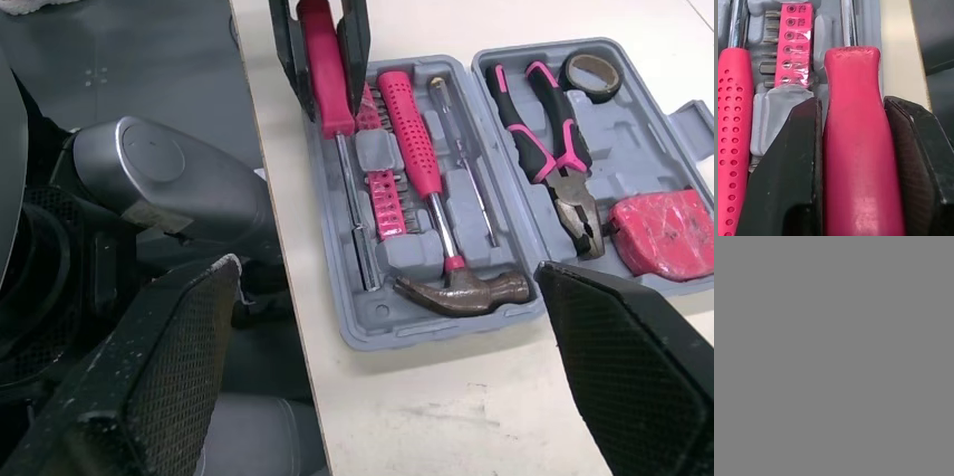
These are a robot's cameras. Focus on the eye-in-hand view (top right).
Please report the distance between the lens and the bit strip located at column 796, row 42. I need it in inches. around 5.8 in
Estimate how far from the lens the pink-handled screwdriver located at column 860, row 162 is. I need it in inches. around 2.8 in
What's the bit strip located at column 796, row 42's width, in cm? around 1.6 cm
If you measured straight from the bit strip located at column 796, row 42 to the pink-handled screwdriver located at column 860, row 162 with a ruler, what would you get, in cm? around 8.7 cm
